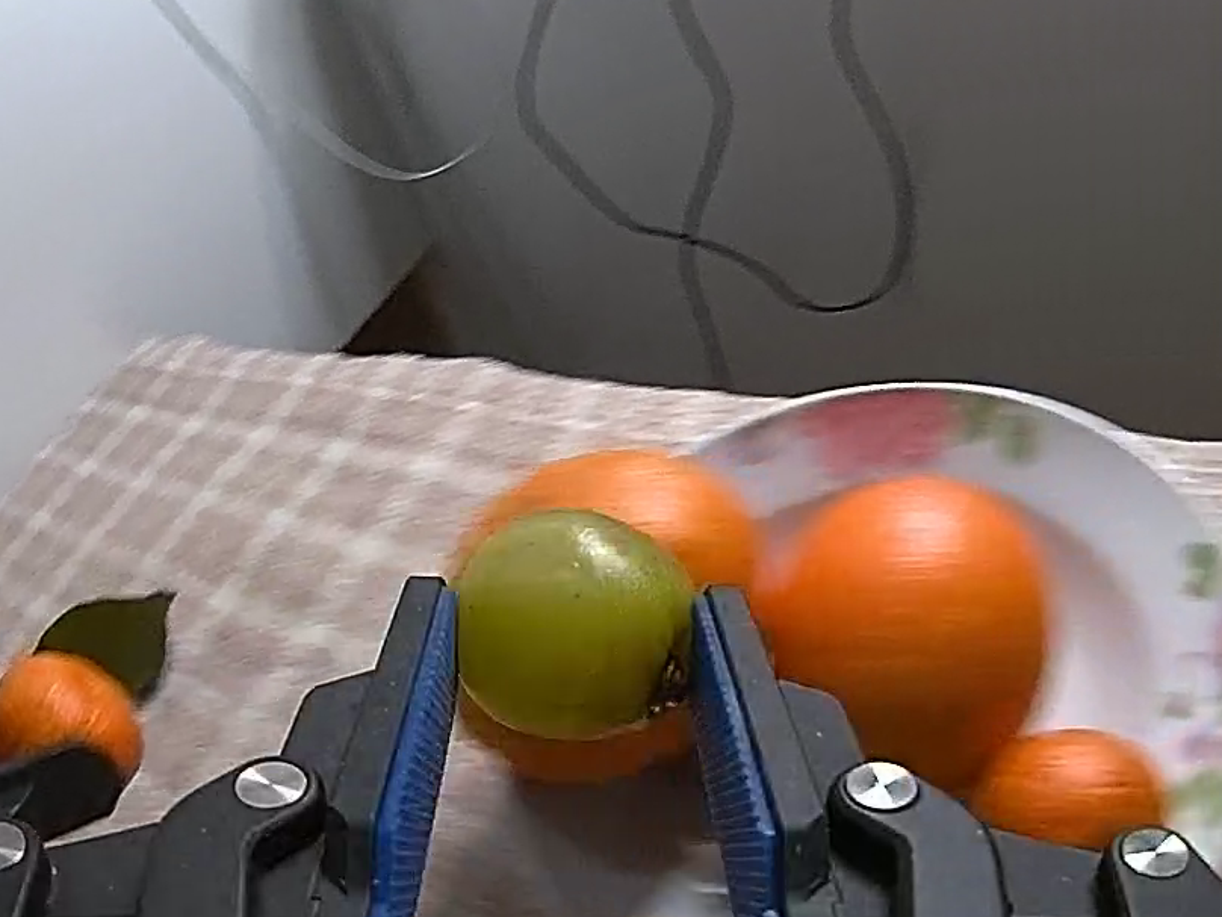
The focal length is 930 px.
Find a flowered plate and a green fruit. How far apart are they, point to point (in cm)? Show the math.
Flowered plate: at (1148, 616), depth ≈ 18.4 cm
Green fruit: at (569, 609), depth ≈ 11.3 cm
Difference across the image ≈ 14.1 cm
Depth difference = 18.4 − 11.3 = 7.1 cm
Straight-line distance = √(difference across the image² + depth difference²) = √(14.1² + 7.1²) = 15.8 cm
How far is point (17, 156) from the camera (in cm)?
44.8
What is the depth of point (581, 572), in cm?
11.6
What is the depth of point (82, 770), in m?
0.161
